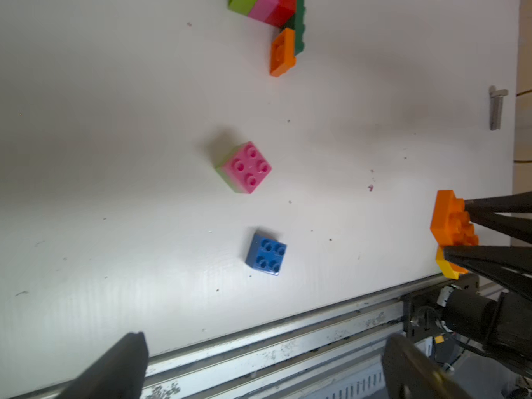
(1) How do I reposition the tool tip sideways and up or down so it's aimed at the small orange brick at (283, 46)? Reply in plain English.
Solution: The offset is 19 mm right and 99 mm up.
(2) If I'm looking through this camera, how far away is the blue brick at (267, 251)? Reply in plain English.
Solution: The depth is 255 mm.
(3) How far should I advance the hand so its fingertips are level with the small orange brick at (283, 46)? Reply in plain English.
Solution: The small orange brick at (283, 46): 224 mm.
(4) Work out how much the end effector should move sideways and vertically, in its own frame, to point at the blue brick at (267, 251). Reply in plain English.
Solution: The sideways and vertical offset from the gripper's axis to the blue brick at (267, 251) is 4 mm right and 70 mm down.
